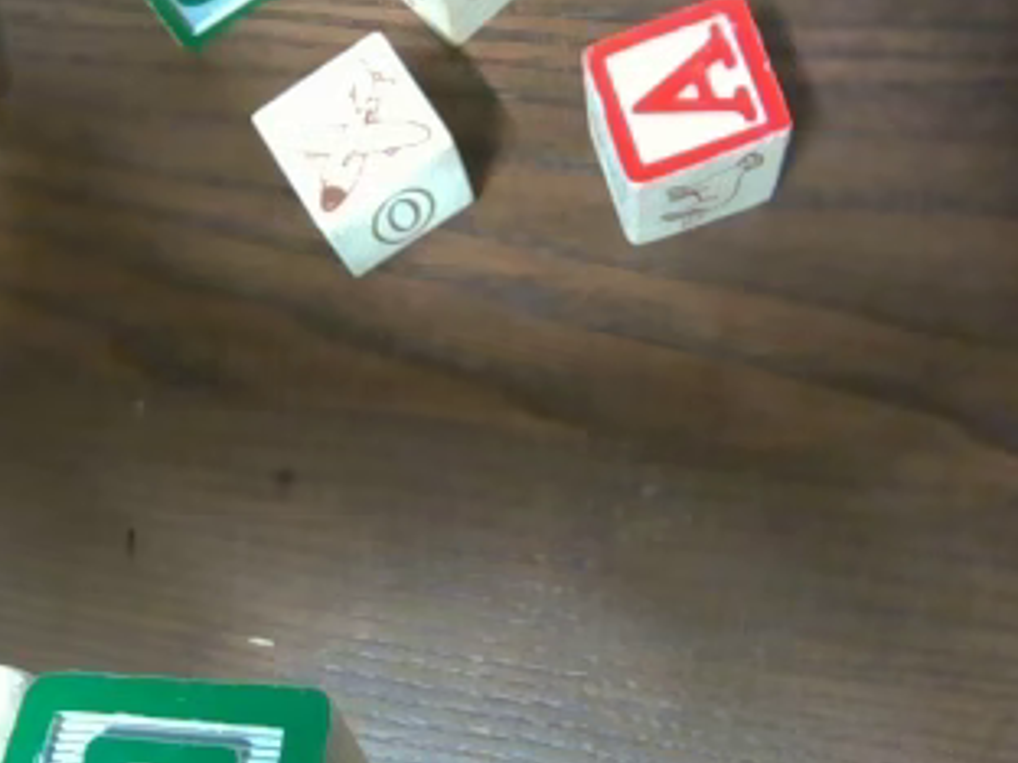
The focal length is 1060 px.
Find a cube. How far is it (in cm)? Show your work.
Location: (686, 99)
Endpoints: (653, 24), (723, 217)
Span in the image = √((723 - 653)² + (217 - 24)²) = 205 px
Real span ≈ 3.8 cm
Depth = focal length × real span / span in the image = 1060 × 3.8 / 205 = 19.6 cm
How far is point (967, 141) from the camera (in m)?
0.201
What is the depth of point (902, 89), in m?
0.206
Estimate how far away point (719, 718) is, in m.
0.198
